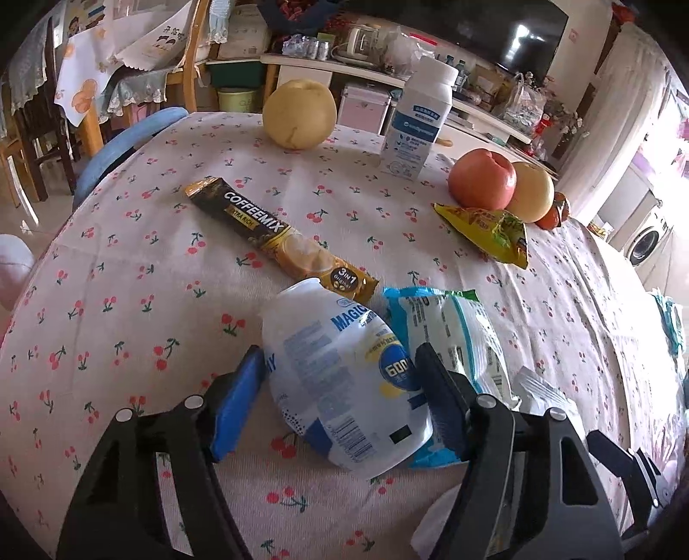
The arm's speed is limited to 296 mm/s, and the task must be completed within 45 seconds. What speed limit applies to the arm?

296 mm/s.

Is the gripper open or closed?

The gripper is partly open, with its fingers apart around an object.

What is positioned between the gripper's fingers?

A white package with blue printing.

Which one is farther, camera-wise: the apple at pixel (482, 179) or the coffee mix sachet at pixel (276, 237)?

the apple

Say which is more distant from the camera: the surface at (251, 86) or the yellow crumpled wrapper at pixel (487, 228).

My answer is the surface at (251, 86).

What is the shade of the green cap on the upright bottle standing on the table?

The cap is white, not green.

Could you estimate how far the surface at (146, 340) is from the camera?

4.4 inches from the camera.

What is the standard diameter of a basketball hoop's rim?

18 inches (about 46 cm).

